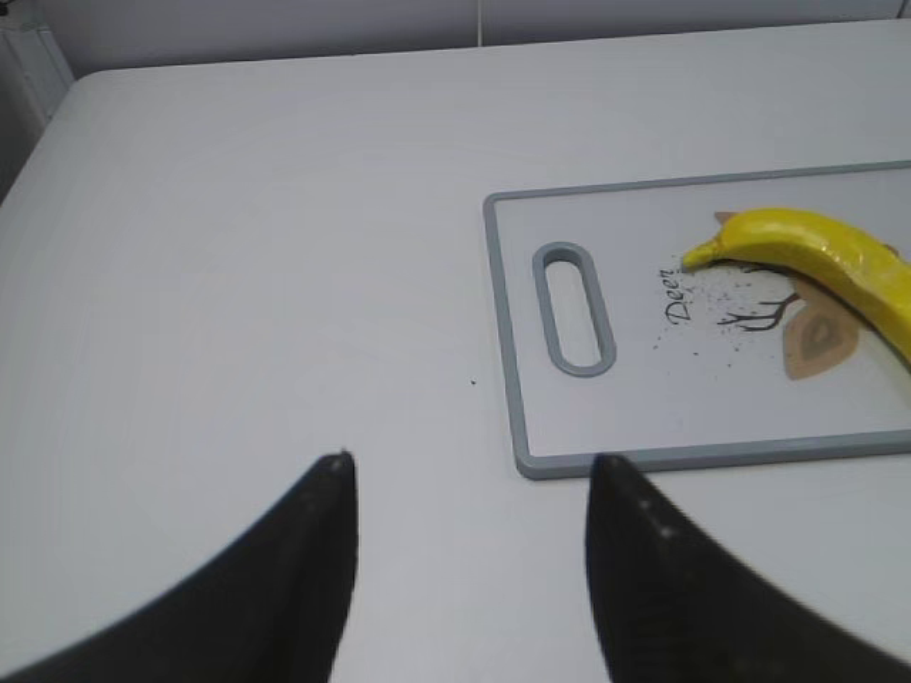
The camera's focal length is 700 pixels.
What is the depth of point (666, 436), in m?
0.371
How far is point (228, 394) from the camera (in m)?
0.410
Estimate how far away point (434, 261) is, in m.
0.471
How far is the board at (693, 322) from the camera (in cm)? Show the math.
True size ~ 20.5 cm
Opposite edges: (499, 337), (848, 311)
Apparent size = sqrt((848 - 499)**2 + (337 - 311)**2) = 350 px
Depth = focal length * true size / apparent size = 700 * 20.5 / 350 = 41.0 cm
